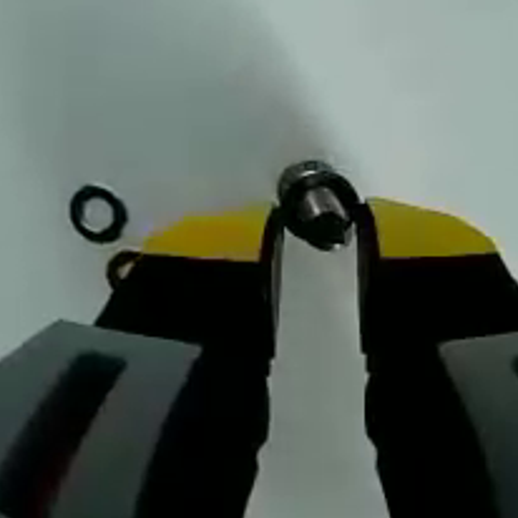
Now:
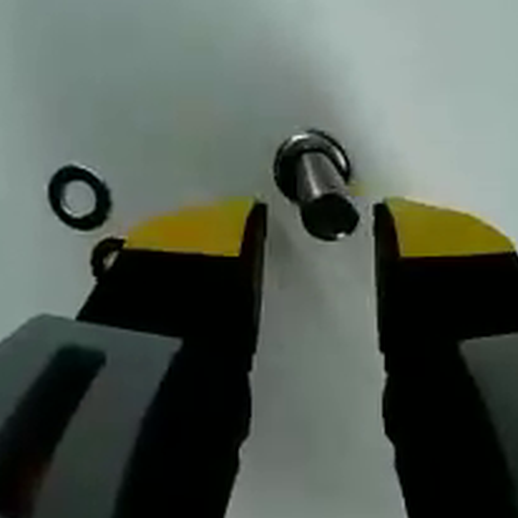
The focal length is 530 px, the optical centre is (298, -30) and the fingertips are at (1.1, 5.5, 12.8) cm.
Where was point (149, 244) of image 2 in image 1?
[169, 249]
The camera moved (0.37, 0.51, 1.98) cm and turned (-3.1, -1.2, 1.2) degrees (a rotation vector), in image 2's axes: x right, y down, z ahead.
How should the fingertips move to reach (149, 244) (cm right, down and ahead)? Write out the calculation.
Match in image 1: (169, 249)
Lens distortion: too large to triangulate
Estimated depth ≈ 8.4 cm
Right of the camera ≈ -2.7 cm
Down from the camera ≈ 5.0 cm
From the fingertips = (right, down, depth) − fingertips = (-2.7, 5.0, 8.4) − (1.1, 5.5, 12.8) = (-3.8, -0.5, -4.4) cm
Between the fingers? maybe
